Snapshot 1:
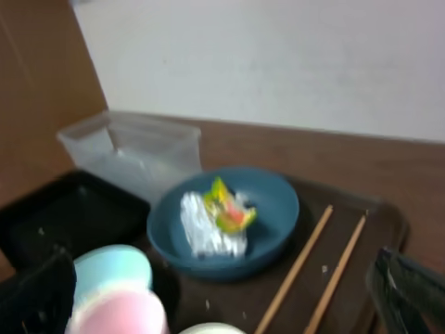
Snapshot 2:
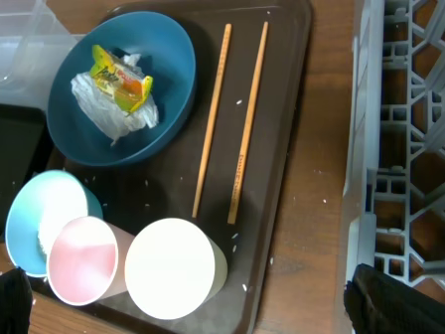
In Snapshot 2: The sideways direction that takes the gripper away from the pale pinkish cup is right.
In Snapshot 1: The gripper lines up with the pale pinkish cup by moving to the left.
